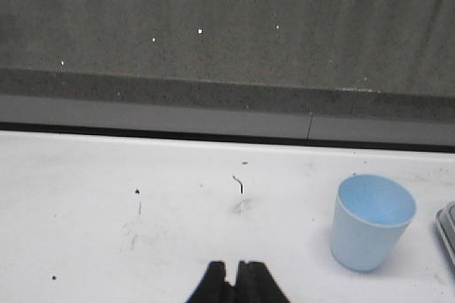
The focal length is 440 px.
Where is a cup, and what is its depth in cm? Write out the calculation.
Location: (374, 211)
Endpoints: (337, 260), (390, 179)
Size in pixels = √((390 − 337)² + (260 − 179)²) = 97 px
Actual size ≈ 10.0 cm
Depth = focal length × actual size ÷ size in pixels = 440 × 10.0 ÷ 97 = 45.4 cm
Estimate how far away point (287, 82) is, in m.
0.559
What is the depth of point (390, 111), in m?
0.575
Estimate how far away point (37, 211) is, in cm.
49.5
